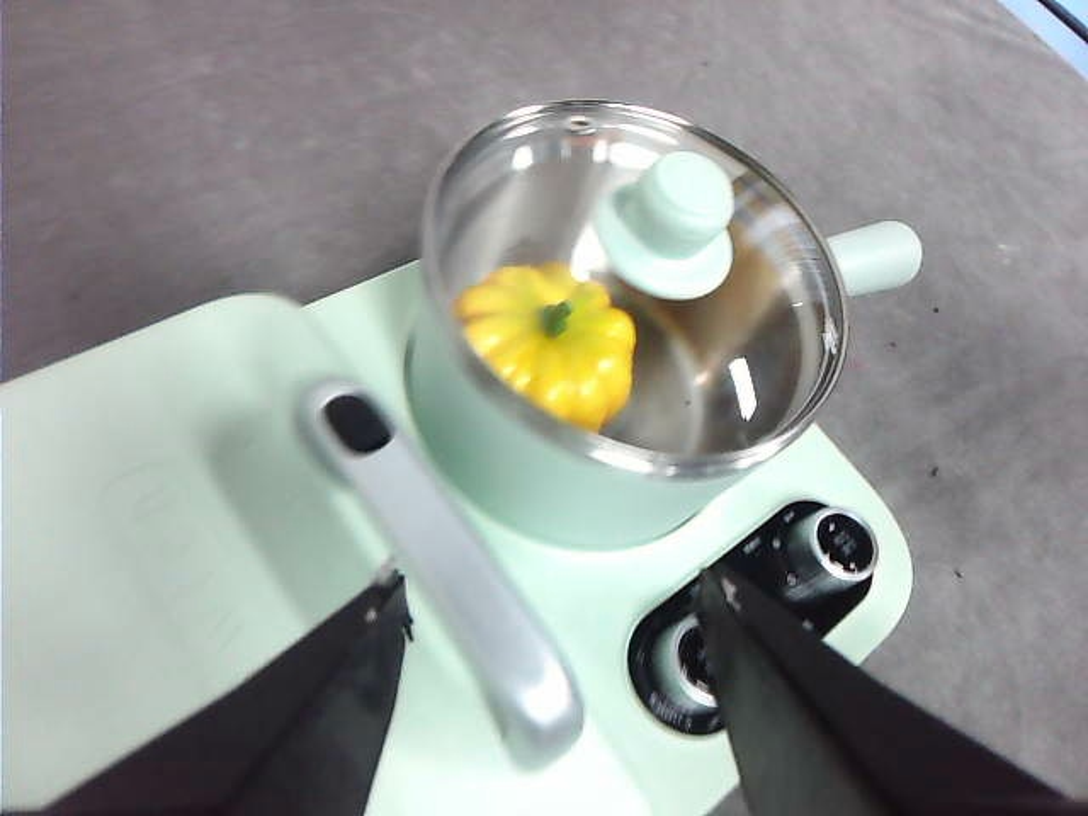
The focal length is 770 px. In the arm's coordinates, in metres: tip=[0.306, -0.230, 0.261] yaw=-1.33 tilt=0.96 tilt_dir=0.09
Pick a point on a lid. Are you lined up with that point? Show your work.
Lid: pixel (602, 340)
Where the gripper would land if it went straight down: (462, 756)
Gap right in the picture ≈ 0.043 m
Gap up in the picture ≈ 0.151 m
Picture right, in the arm's axes = (cos(yaw), sin(yaw)) = (cos(-1.33), sin(-1.33)) = (0.238, -0.971)
Picture up, in the arm's axes = (-sin(yaw), cos(yaw)) = (0.971, 0.238)
Move = gap right × picture right + gap up × picture up = 0.043 × (0.238, -0.971) + 0.151 × (0.971, 0.238) = (0.157, -0.006) m
New position = tip + move = (0.306, -0.230) + (0.157, -0.006) = (0.463, -0.236) m
Distance to move = √(0.157² + (-0.006)²) = 0.157 m
Lined up (within 0.02 m)? 0.157 ≥ 0.02, so no
